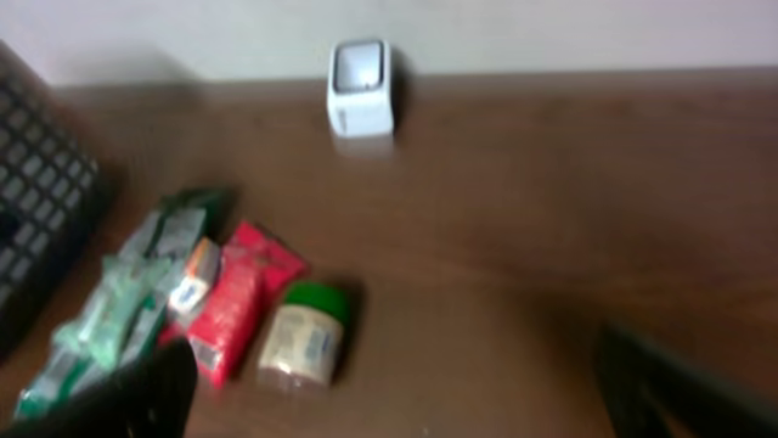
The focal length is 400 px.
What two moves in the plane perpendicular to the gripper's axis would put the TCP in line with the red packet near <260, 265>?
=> 5.4 inches left, 6.0 inches down.
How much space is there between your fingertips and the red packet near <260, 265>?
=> 14.0 inches.
